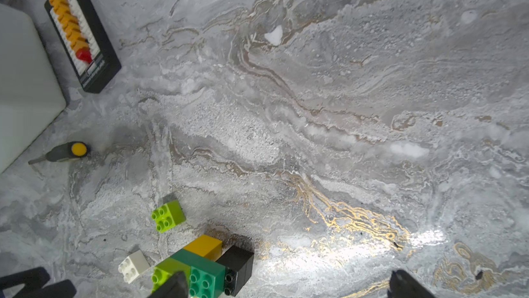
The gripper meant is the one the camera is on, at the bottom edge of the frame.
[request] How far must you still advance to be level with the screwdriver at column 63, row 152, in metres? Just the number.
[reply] 0.239
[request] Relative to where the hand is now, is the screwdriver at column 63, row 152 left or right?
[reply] left
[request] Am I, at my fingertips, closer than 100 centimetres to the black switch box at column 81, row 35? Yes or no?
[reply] yes
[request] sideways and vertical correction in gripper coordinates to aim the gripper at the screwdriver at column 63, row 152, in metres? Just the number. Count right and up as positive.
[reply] (-0.356, -0.051)
